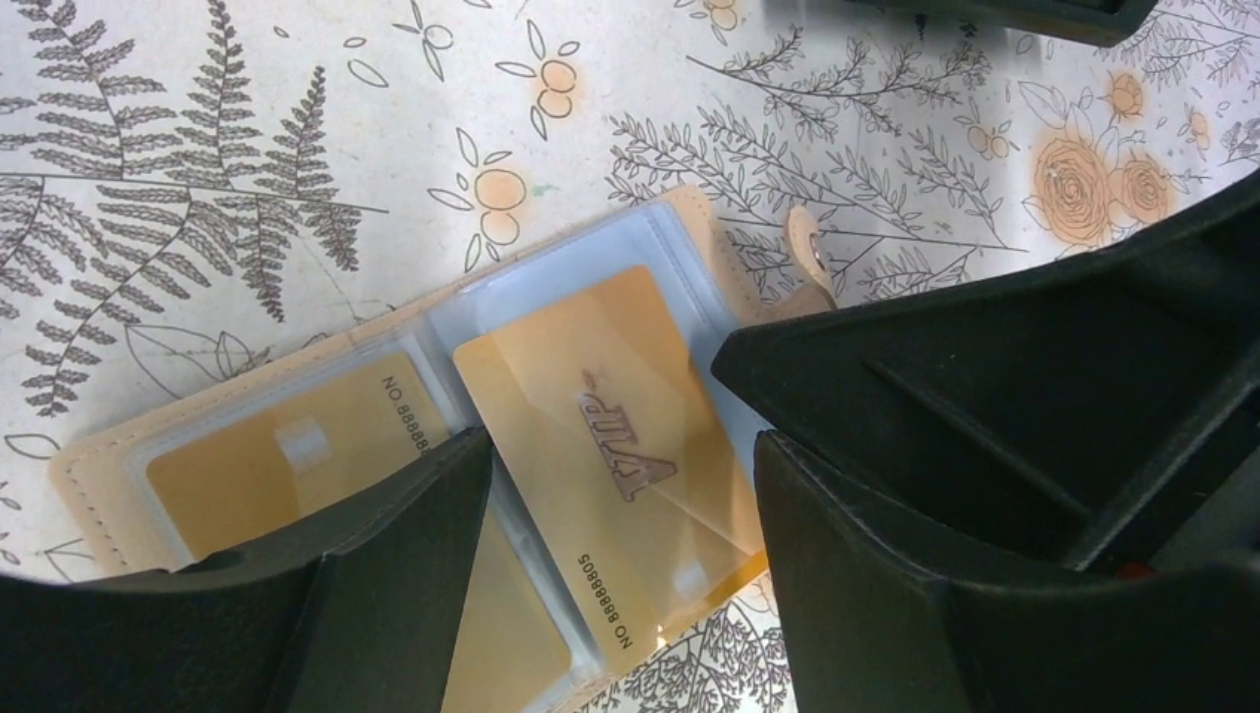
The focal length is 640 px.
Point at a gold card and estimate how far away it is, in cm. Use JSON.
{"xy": [584, 385], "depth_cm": 15.4}
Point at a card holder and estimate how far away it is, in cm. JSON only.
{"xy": [343, 409], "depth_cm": 14.1}
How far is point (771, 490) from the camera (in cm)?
13.7
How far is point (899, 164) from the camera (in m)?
0.209
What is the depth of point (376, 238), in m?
0.150
